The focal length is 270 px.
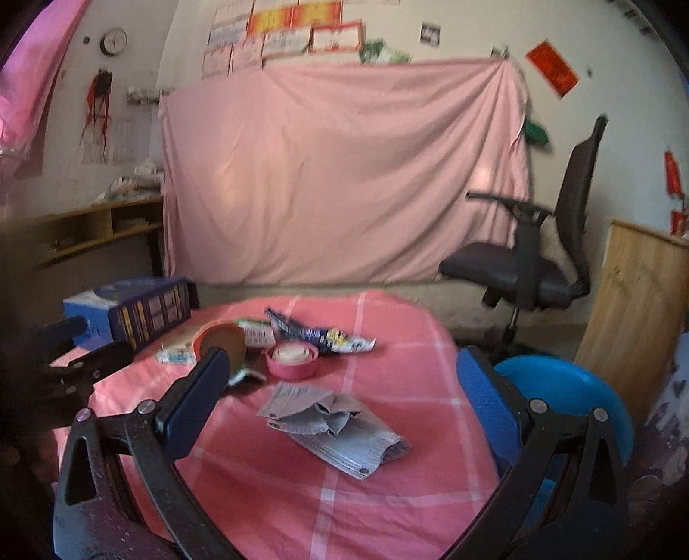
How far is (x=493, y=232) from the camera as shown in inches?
42.42

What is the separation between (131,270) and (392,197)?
4.979 feet

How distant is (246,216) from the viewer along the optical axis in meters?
1.213

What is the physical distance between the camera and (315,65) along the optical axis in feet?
3.230

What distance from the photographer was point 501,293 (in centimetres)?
64.8

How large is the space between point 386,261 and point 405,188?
341 millimetres

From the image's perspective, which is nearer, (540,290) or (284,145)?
(540,290)

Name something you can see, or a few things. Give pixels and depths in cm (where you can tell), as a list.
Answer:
- blue plastic tub [560,396]
- cup [222,343]
- black office chair [530,263]: 50.0 cm
- grey paper [336,427]: 13.5 cm

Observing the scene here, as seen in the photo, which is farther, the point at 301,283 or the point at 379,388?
the point at 301,283

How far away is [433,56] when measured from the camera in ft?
2.964

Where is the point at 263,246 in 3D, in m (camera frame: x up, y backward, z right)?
(0.138, -1.248, -0.372)

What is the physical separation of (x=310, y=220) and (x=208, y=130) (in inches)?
29.27

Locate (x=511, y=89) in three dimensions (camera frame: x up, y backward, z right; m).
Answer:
(0.884, -0.826, 0.820)

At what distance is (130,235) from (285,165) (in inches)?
32.06

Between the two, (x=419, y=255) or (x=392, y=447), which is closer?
(x=392, y=447)

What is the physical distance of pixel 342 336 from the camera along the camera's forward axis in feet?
1.001

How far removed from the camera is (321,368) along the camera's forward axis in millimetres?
271

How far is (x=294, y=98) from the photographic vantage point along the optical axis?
104.6 cm
